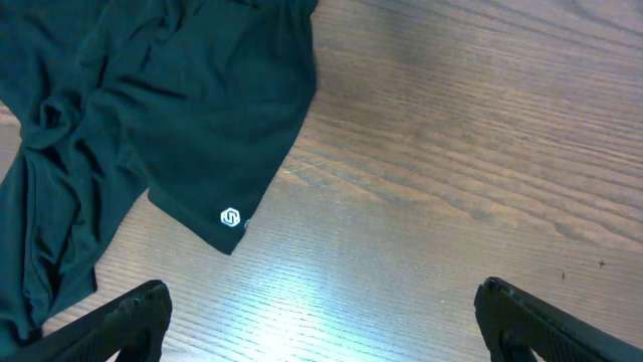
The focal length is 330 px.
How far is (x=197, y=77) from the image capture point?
1.051 ft

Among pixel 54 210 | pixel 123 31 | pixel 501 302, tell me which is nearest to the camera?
pixel 501 302

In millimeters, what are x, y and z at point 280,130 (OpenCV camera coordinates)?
(-43, -50, 323)

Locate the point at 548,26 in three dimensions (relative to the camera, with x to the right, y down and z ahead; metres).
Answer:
(0.226, -0.156, 0.326)

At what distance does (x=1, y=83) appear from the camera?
1.082ft

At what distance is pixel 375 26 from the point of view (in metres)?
0.332

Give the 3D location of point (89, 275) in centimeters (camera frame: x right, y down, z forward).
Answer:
(-23.0, 9.2, 31.6)

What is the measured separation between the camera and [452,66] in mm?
326

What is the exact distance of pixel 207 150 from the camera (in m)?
0.318

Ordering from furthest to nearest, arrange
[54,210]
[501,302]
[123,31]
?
1. [123,31]
2. [54,210]
3. [501,302]

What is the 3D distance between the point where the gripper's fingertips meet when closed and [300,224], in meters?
0.226

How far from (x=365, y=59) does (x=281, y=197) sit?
0.532 ft

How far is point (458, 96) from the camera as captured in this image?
0.324m

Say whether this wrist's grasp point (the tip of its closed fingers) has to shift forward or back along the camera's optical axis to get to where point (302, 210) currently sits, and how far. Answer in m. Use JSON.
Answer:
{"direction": "forward", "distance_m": 0.226}

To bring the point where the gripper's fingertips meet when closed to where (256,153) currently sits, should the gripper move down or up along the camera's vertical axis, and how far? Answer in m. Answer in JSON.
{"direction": "up", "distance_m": 0.061}

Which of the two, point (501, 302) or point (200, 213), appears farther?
point (200, 213)

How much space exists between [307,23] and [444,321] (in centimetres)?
32.2

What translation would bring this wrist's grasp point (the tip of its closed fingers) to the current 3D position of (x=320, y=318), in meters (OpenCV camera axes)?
(-0.002, 0.098, 0.218)

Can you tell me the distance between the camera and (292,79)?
0.321 m

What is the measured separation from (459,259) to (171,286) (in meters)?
0.282

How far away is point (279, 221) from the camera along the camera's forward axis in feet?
1.052

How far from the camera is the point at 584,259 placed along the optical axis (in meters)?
0.309

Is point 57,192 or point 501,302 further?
point 57,192

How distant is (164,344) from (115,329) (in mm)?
297

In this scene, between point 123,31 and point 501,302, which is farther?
point 123,31

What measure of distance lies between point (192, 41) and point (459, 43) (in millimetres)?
267

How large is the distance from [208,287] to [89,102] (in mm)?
212
